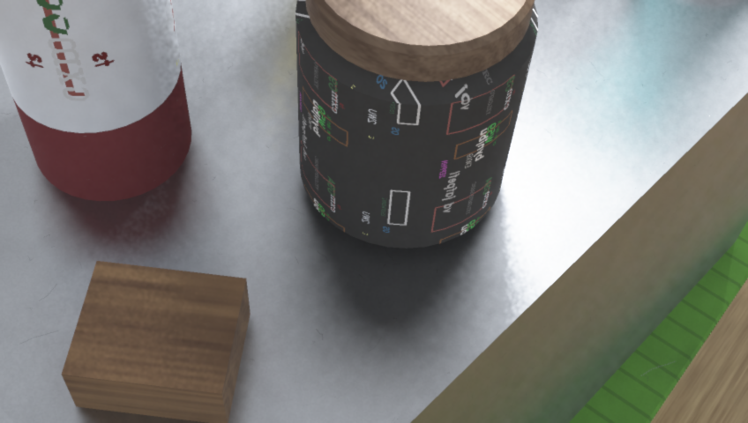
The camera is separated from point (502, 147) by 0.354 meters.
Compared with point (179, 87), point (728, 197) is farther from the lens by 0.202 meters.
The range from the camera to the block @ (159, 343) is 0.330 meters.
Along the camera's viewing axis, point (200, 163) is 0.401 meters out.
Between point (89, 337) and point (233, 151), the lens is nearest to point (89, 337).
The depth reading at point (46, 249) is 0.376 meters.
